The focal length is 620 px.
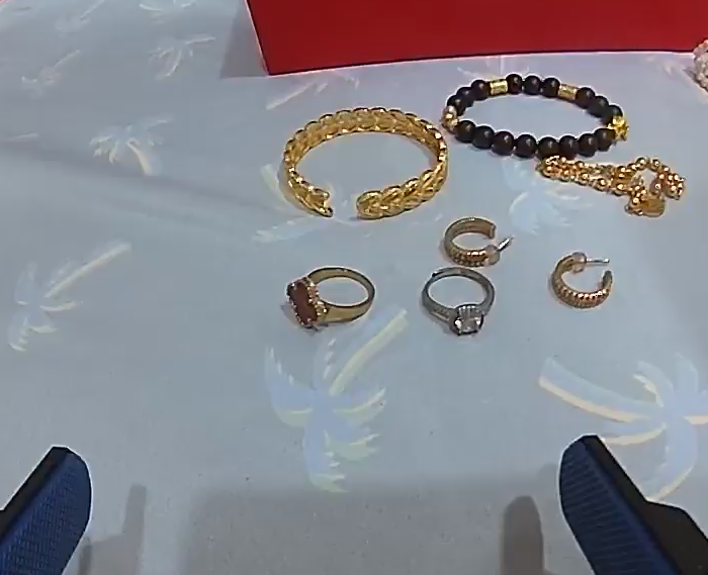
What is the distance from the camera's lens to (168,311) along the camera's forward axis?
7.21 inches

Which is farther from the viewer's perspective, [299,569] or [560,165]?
[560,165]

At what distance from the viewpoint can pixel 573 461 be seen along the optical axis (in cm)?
11.1

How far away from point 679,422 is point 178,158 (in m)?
0.204

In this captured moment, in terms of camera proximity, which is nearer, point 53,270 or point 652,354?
point 652,354

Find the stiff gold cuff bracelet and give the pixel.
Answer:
(364, 163)

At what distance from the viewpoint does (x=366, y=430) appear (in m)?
0.148

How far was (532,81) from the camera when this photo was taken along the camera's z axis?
0.243m

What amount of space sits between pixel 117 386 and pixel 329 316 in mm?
63

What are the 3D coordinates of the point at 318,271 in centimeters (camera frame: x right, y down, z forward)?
(-1.1, -0.5, 18.6)

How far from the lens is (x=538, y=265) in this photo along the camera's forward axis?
0.180 m

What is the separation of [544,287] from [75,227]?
168 mm

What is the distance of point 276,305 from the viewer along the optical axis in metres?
0.180

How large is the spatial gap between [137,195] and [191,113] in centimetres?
6.1

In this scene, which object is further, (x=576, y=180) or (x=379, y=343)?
(x=576, y=180)

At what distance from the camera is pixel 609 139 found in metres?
0.214

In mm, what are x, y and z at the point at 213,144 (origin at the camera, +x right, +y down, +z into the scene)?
(-57, -59, 245)

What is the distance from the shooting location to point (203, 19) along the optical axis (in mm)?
345
